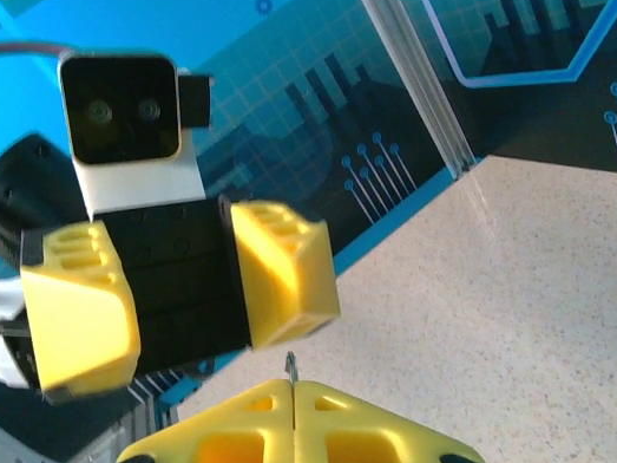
viewer distance to the spot at pixel <511, 228>: 658 mm
est. distance the spot at pixel <481, 372> to the spot at pixel <360, 58>: 557 mm
closer one (the spot at pixel <538, 32>, the spot at pixel <319, 18>): The spot at pixel <538, 32>
